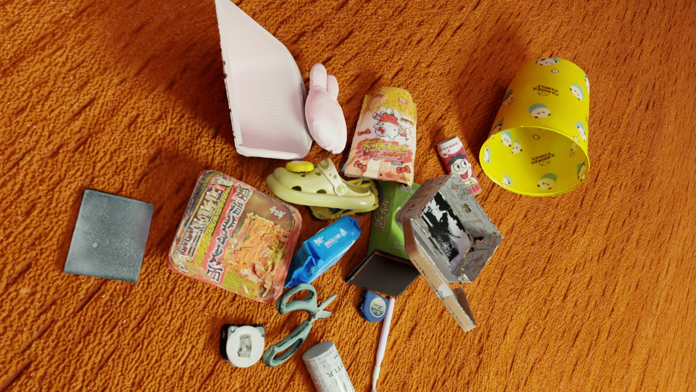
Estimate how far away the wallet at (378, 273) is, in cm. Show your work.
Endpoints: (345, 280), (419, 274)
Actual size ≈ 13.6 cm
Size in the image = √((419 - 345)² + (280 - 274)²) = 74 px
Focal length ≈ 500 px
Depth = focal length × actual size / size in the image = 500 × 13.6 / 74 = 91.9 cm
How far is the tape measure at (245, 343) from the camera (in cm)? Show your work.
Endpoints: (219, 345), (264, 345)
Actual size ≈ 6.9 cm
Size in the image = 264 - 219 = 45 px
Depth = focal length × actual size / size in the image = 500 × 6.9 / 45 = 76.7 cm
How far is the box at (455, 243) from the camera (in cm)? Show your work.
Endpoints: (395, 215), (475, 326)
Actual size ≈ 24.2 cm
Size in the image = √((475 - 395)² + (326 - 215)²) = 137 px
Depth = focal length × actual size / size in the image = 500 × 24.2 / 137 = 88.3 cm
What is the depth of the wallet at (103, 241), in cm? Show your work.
Endpoints: (119, 195), (100, 277)
Actual size ≈ 11.9 cm
Size in the image = √((119 - 100)² + (277 - 195)²) = 84 px
Depth = focal length × actual size / size in the image = 500 × 11.9 / 84 = 70.8 cm
